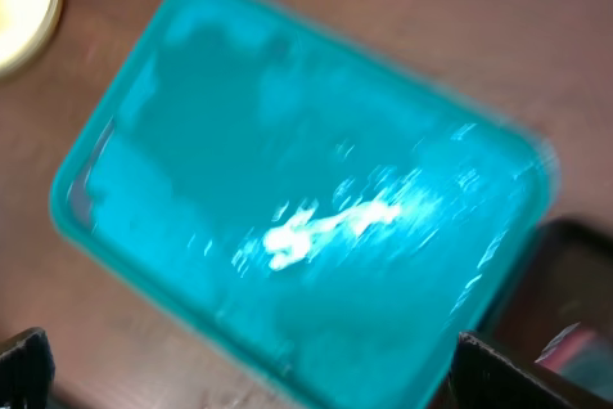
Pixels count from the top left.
Input: Identify whether the turquoise tray seen at (311, 202) is left or right of the gripper in the image. Answer in JSON.
Output: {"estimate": "right"}
